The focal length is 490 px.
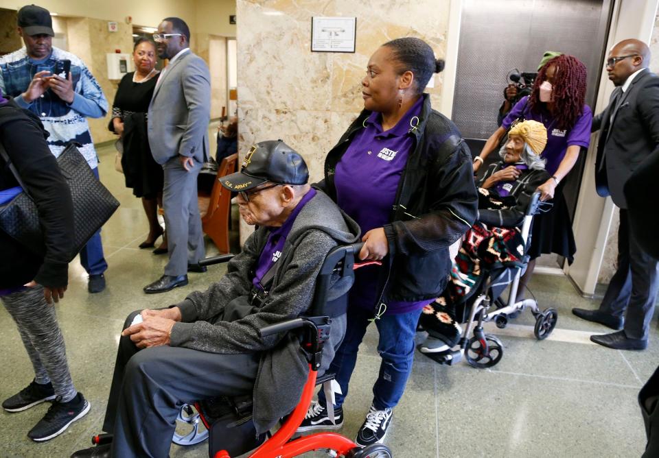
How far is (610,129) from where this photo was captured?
3.09m

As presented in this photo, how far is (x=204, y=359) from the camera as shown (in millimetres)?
1534

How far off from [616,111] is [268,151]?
8.13 ft

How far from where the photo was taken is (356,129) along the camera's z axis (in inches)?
76.6

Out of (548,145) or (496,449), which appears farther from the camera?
(548,145)

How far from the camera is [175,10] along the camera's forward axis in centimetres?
1184

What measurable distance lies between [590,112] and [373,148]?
6.87ft

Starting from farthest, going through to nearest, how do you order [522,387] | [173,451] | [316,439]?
[522,387] → [173,451] → [316,439]

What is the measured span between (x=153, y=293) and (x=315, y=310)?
231 cm

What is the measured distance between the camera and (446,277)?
6.40ft

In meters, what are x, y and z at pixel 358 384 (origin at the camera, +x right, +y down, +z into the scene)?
(0.16, 0.84, 2.61)

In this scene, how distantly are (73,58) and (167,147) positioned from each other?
2.73ft

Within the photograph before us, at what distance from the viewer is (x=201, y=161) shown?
3516 mm

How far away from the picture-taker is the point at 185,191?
11.5ft

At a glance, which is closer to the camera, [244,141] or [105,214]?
[105,214]

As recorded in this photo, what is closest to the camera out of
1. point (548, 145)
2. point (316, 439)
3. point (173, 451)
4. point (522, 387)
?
point (316, 439)

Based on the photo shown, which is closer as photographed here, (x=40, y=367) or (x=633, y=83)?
(x=40, y=367)

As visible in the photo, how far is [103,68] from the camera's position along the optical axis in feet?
29.8

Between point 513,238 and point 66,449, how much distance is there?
244 cm

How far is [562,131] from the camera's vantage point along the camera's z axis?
10.3 ft

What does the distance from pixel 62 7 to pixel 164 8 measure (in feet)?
11.9

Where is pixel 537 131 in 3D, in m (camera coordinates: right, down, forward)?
(1.22, -0.57, 2.85)

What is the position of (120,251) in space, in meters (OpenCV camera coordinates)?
(-1.84, 0.20, 4.27)
